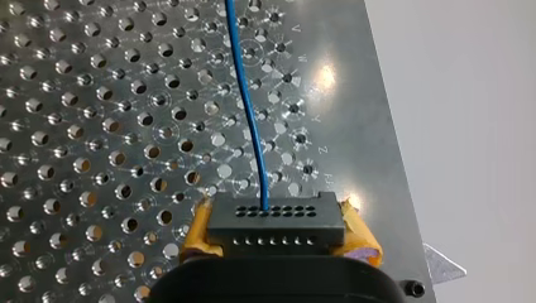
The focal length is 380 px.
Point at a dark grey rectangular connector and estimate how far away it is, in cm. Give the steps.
Position in the image: (298, 229)
Opposite edges: (209, 224), (343, 223)
Span in the image = √((343 − 209)² + (224 − 223)²) = 134 px
Actual span ≈ 4.2 cm
Distance = focal length × actual span ÷ span in the image = 380 × 4.2 ÷ 134 = 11.9 cm
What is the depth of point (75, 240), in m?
0.22
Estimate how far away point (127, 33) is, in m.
0.23
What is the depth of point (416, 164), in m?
0.26
